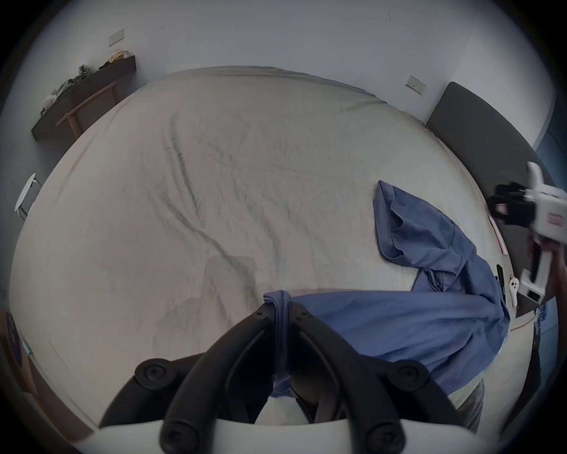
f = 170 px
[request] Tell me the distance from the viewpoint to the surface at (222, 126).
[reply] 29.4 centimetres
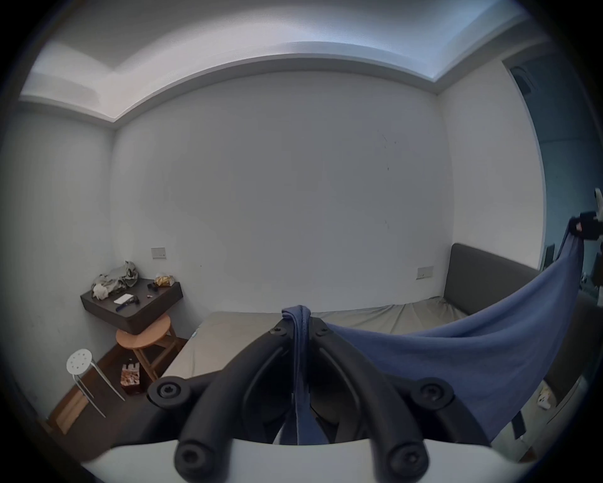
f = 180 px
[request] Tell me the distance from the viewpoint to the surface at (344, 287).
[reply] 121.7 centimetres
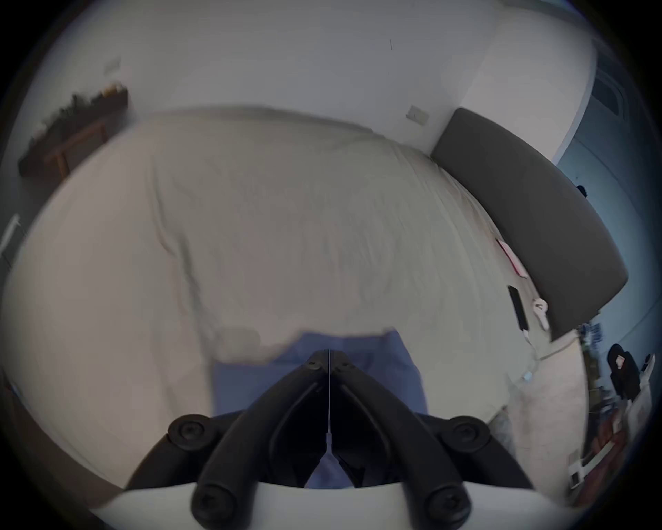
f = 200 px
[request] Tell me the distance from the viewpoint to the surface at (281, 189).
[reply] 38.2 centimetres
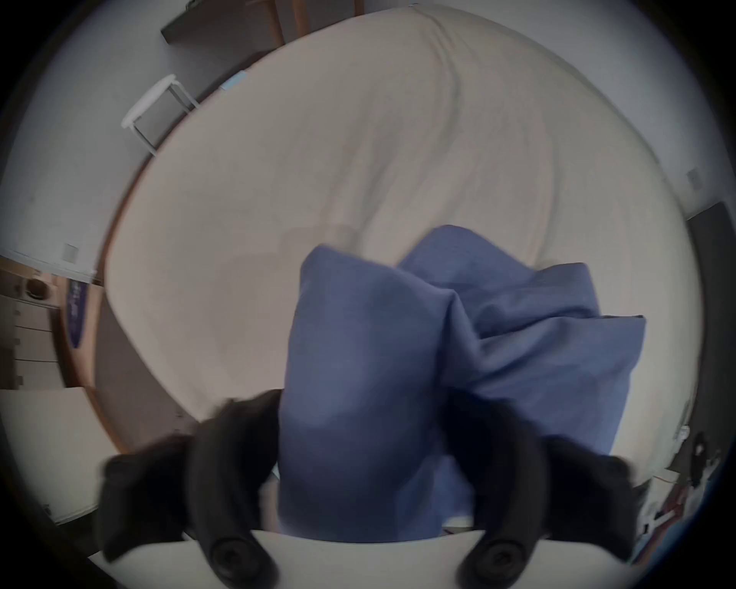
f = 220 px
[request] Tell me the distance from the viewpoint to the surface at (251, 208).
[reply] 17.7 centimetres
